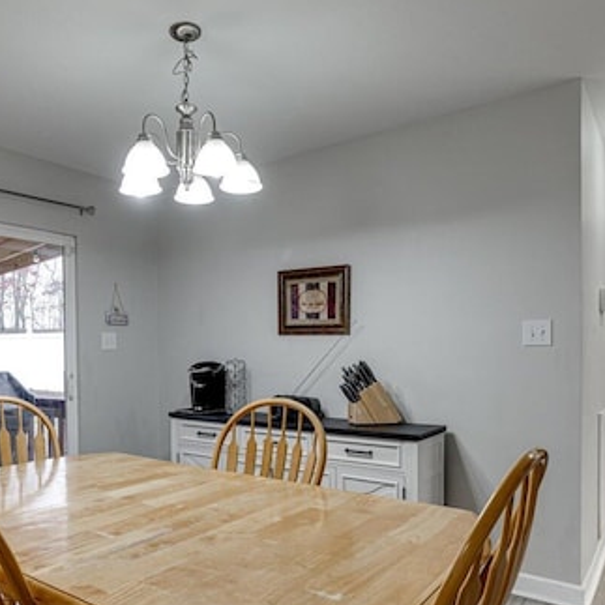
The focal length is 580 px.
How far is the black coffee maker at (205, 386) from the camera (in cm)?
373.2
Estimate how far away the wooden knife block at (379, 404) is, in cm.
304.3
